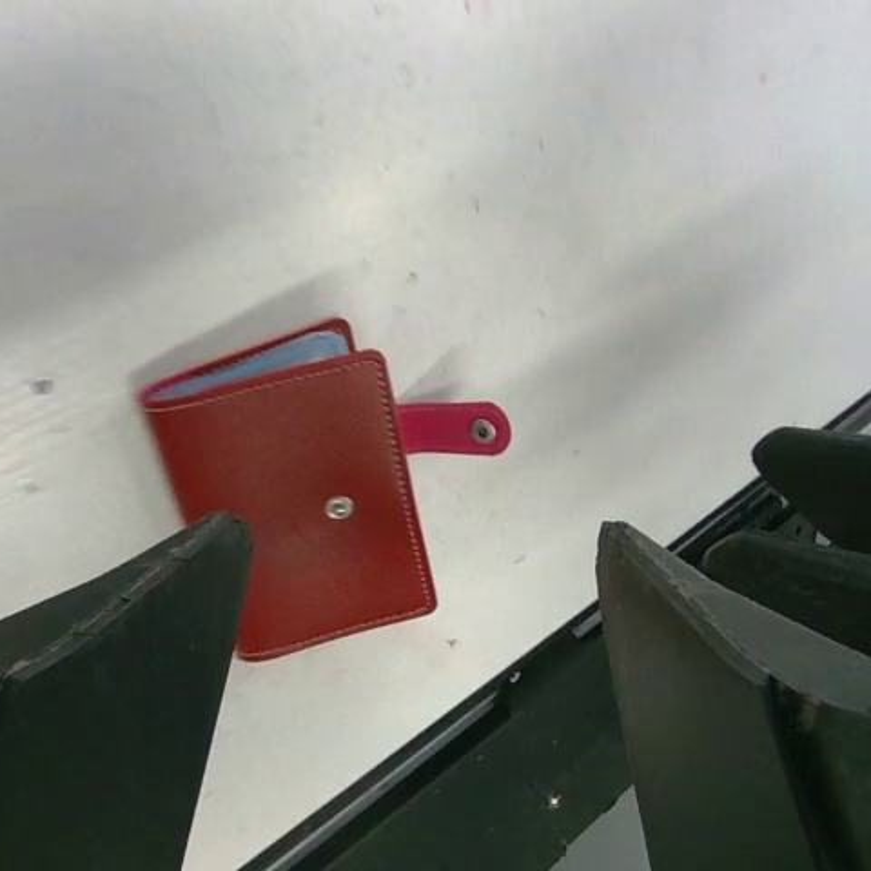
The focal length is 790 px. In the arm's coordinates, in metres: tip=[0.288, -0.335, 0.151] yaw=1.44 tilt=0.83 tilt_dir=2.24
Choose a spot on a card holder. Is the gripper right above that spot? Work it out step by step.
Card holder: pixel (287, 436)
Spot straight below the gripper: (197, 400)
Offset right in the picture ~ 0.024 m
Offset up in the picture ~ -0.014 m
Picture right, in the arm's axes = (cos(yaw), sin(yaw)) = (cos(1.44), sin(1.44)) = (0.130, 0.991)
Picture up, in the arm's axes = (-sin(yaw), cos(yaw)) = (-0.991, 0.130)
Move = offset right * picture right + offset up * picture up = 0.024 * (0.130, 0.991) + (-0.014) * (-0.991, 0.130) = (0.017, 0.022) m
Target = tip + move = (0.288, -0.335) + (0.017, 0.022) = (0.305, -0.313) m
Distance to move = sqrt(0.017**2 + 0.022**2) = 0.028 m
Lined up (within 0.02 m)? 0.028 >= 0.02, so no
